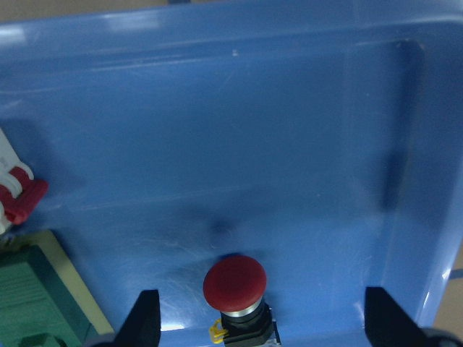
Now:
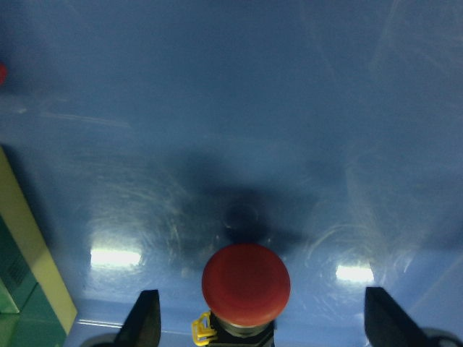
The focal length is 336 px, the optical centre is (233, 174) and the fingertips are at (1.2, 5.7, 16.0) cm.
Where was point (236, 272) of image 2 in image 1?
[225, 277]
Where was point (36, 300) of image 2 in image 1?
out of view
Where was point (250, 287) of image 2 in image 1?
[236, 284]
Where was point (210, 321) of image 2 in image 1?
[221, 324]
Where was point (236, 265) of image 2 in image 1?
[225, 273]
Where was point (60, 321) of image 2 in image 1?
out of view
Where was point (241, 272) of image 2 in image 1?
[229, 276]
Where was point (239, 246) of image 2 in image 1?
[226, 260]
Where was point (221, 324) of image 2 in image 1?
[227, 321]
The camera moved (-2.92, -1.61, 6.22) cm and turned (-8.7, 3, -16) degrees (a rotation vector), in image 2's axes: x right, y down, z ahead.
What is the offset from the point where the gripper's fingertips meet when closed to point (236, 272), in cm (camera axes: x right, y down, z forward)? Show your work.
Same point in image 1: (225, 277)
Lens distortion: small
With the camera's turn undone = (225, 277) rotated by (8.7, -3, 16) degrees = (188, 216)
Parallax in y = 216 - 272 = -56 px
Pixels from centre = 216 - 174 = 42 px
Depth = (focal length * move down - pixels from centre * move ahead) / parallax = (336 * (-1.61) - 42 * 6.22) / (-56) = (-540.96 - 261.24) / (-56) = -802.2 / (-56) = 14.3 cm
Right of the camera = (x - centre x) * depth / focal length = (236 - 233) * 14.3 / 336 = 0.1 cm
Down from the camera = (y - centre y) * depth / focal length = (272 - 174) * 14.3 / 336 = 4.2 cm
Offset = (right, down, depth) - fingertips = (0.1, 4.2, 14.3) - (1.2, 5.7, 16.0) = (-1.1, -1.5, -1.7) cm
Between the fingers? no
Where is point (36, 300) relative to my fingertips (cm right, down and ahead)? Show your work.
Same point in image 1: out of view, so can't triangulate
Depth by eye ≈ 15.5 cm
Right of the camera = (x - centre x) * depth / focal length = (36 - 233) * 15.5 / 336 = -9.1 cm
Down from the camera = (y - centre y) * depth / focal length = (300 - 174) * 15.5 / 336 = 5.8 cm
Offset = (right, down, depth) - fingertips = (-9.1, 5.8, 15.5) - (1.2, 5.7, 16.0) = (-10.3, 0.1, -0.5) cm
Between the fingers? no
